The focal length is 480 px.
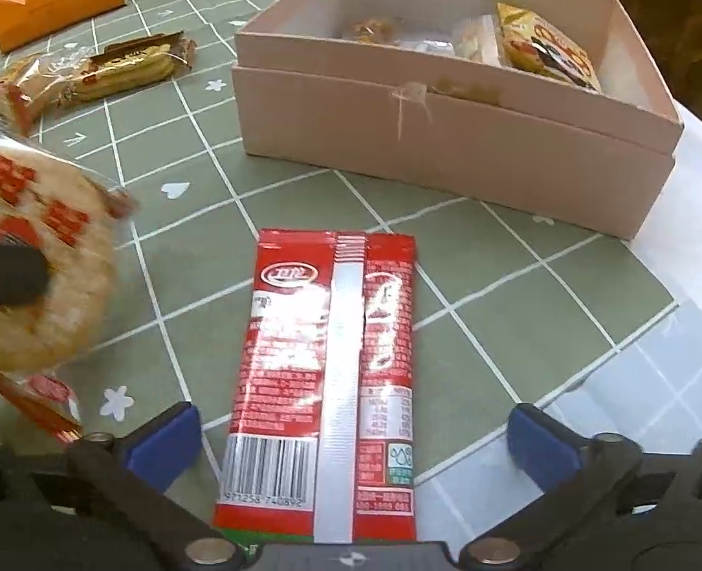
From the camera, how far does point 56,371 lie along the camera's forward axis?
6.39 inches

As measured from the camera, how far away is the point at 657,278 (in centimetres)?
18.8

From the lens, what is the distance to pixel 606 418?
0.15 meters

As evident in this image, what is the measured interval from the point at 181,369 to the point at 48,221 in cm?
7.1

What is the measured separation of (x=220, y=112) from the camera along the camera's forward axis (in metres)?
0.27

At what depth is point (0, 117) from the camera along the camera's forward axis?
0.25 m

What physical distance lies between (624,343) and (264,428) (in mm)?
139

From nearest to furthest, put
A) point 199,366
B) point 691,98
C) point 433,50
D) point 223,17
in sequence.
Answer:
point 199,366 < point 433,50 < point 223,17 < point 691,98

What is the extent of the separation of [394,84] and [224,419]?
0.14 meters

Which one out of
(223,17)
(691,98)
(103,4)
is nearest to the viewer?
(223,17)

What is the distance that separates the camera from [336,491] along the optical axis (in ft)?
0.44

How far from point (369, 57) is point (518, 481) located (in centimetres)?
16.5

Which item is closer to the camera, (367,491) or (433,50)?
(367,491)

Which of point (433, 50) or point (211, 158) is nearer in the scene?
point (211, 158)

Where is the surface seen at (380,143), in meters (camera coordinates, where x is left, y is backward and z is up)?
(-0.013, -0.209, 0.063)

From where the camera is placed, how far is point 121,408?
0.15 m

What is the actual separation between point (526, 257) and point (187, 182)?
16.3 centimetres

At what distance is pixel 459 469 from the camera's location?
142 millimetres

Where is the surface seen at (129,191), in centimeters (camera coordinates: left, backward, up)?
(11.2, -22.5, 4.8)

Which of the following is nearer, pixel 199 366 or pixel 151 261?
pixel 199 366

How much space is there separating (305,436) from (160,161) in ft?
0.57

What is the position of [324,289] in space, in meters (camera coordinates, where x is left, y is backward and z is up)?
(0.010, -0.176, -0.001)

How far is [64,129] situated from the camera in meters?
0.27
